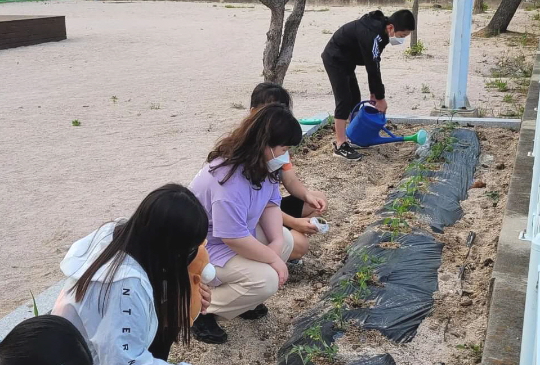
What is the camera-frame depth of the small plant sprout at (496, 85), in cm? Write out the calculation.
Edge pixels: (485, 85), (508, 85)
True span across the line of sight ≈ 30.0 cm
Apparent span = 508 - 485 = 23 px
Focal length ≈ 670 px
Depth = focal length × true span / apparent span = 670 × 30.0 / 23 = 873.9 cm
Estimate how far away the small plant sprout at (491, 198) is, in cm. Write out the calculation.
Edge pixels: (485, 192), (497, 205)
True span across the line of sight ≈ 12.0 cm
Apparent span = √((497 - 485)² + (205 - 192)²) = 18 px
Depth = focal length × true span / apparent span = 670 × 12.0 / 18 = 446.7 cm
